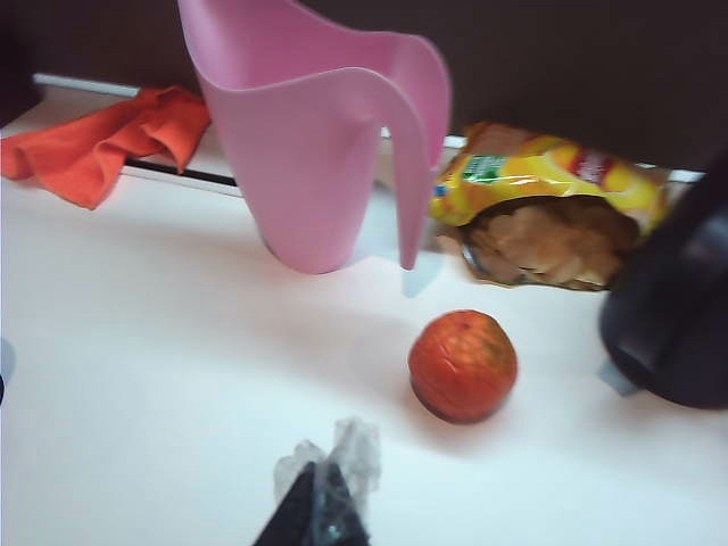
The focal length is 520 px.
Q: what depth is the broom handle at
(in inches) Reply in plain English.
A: There isn't a broom handle in this view.
Q: Which lies at a shorter distance from the camera: the point at (243, 213) or the point at (455, 494)? Reply in plain English.
A: The point at (455, 494) is nearer.
